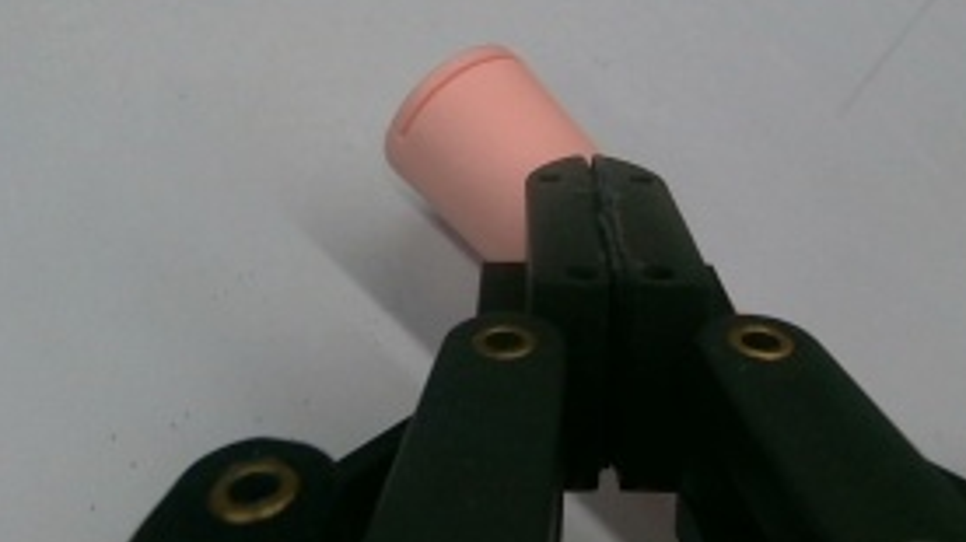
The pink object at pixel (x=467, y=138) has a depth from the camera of 5.2 inches.
